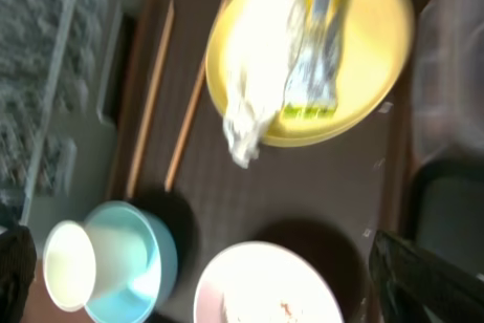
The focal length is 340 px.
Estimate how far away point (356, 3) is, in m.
0.293
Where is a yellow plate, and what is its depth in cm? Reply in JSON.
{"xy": [379, 17], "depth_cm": 28.1}
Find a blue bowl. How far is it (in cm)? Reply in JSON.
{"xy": [125, 306], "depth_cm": 35.8}
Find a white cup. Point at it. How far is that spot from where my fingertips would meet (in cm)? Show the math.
Where the fingertips would meet: at (197, 257), depth ≈ 9.5 cm
White cup: at (94, 255), depth ≈ 30.1 cm
Forward = object depth - fingertip depth = 30.1 - 9.5 = 20.6 cm
Right of the fingertips ≈ -9.2 cm
Down from the fingertips ≈ 7.4 cm
Total distance = √(forward² + right² + down²) = √(20.6² + (-9.2)² + 7.4²) = 23.7 cm
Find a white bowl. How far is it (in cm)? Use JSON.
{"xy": [260, 285], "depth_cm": 29.2}
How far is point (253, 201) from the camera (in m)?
0.327
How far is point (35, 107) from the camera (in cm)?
51.0
